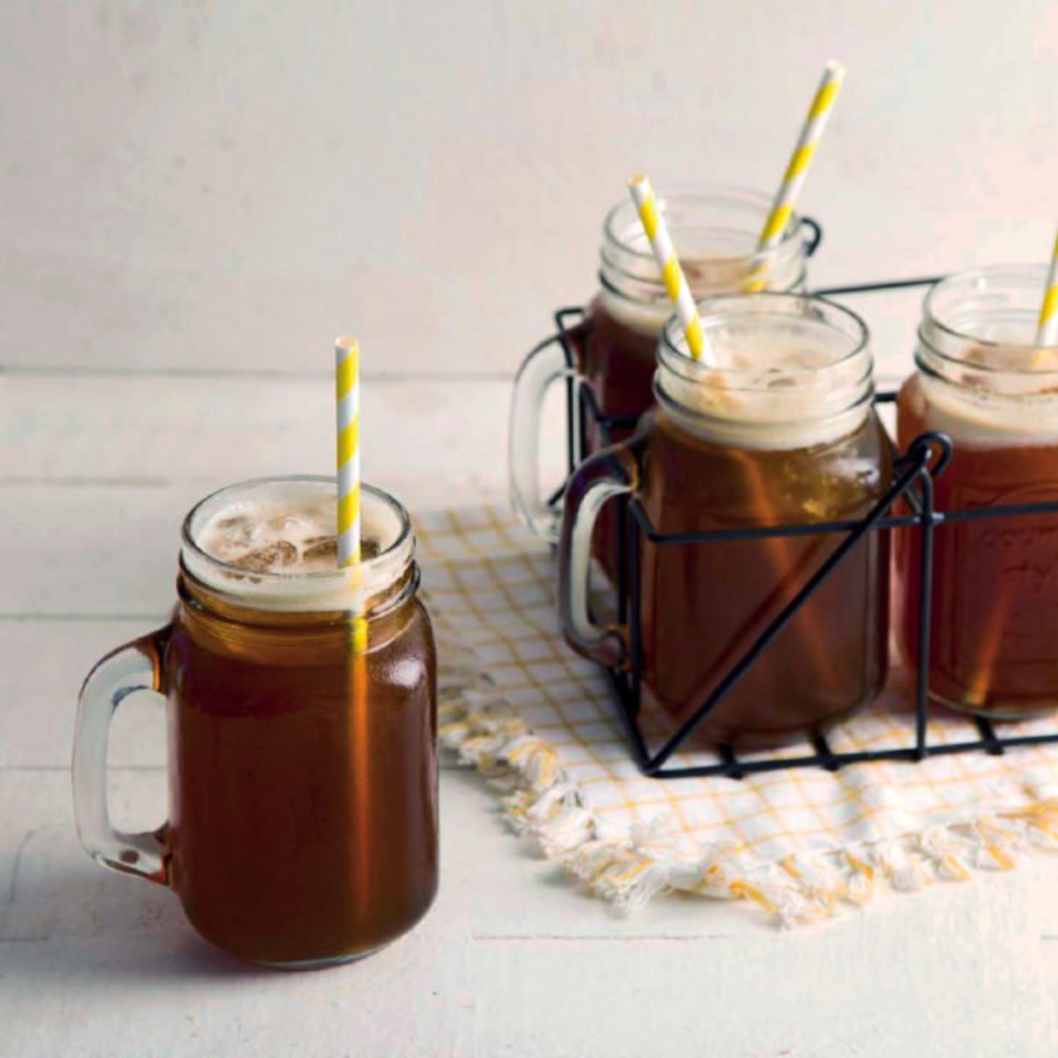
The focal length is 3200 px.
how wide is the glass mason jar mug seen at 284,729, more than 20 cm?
No
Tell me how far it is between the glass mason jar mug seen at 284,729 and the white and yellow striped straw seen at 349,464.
Just about 7.9 cm.
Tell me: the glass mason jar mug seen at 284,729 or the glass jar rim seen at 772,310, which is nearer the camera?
The glass mason jar mug is the nearer one.
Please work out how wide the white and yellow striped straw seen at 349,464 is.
Close to 0.5 cm.
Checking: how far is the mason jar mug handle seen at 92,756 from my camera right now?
Maybe 94.0 cm.
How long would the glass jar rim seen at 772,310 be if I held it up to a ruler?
Approximately 6.8 cm.
